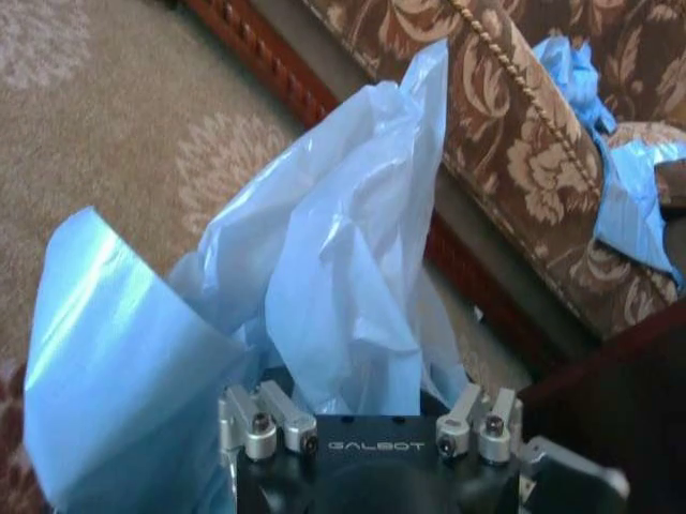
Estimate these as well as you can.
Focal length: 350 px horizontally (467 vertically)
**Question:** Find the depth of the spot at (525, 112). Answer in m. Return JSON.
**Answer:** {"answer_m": 0.68}

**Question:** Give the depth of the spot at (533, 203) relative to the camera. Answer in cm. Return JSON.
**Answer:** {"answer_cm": 74}

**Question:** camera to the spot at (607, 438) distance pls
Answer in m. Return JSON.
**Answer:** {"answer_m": 0.50}

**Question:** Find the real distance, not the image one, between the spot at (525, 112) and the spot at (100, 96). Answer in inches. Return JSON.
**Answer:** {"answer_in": 30}

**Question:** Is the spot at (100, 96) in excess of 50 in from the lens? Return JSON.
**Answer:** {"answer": false}

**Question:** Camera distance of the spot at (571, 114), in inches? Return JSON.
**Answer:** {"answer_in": 29}

